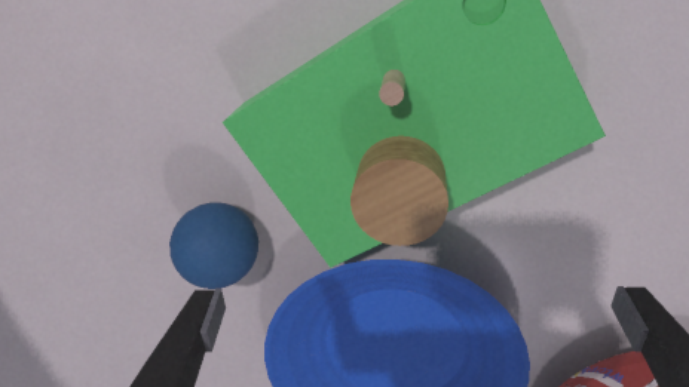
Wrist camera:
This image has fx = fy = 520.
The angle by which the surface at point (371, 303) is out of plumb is 90°.
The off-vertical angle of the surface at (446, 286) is 56°.
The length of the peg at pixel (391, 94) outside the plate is 20 millimeters.
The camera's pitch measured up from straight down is 28°.
